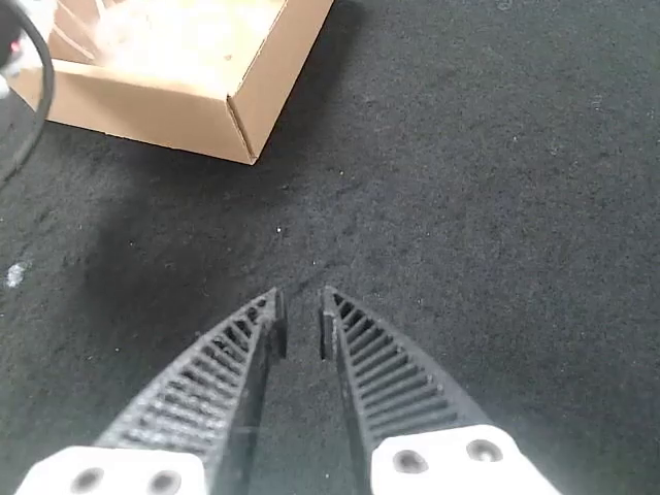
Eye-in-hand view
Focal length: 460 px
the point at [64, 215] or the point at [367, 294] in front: the point at [367, 294]
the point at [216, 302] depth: 21.8cm
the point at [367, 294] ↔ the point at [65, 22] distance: 24.2cm
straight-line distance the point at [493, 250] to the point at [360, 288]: 6.3cm
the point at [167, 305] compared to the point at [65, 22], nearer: the point at [167, 305]
